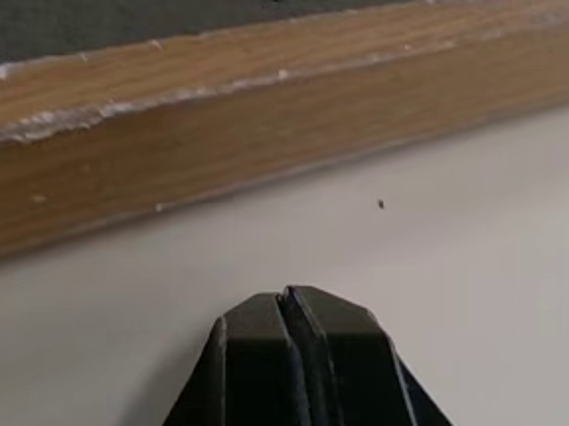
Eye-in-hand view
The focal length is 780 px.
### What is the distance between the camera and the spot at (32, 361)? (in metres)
0.094

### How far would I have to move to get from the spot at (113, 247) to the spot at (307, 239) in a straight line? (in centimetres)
3.1

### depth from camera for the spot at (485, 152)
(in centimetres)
15.0

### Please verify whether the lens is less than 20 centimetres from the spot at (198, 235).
Yes.

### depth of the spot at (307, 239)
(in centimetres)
12.2

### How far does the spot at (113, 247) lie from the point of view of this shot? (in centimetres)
10.7

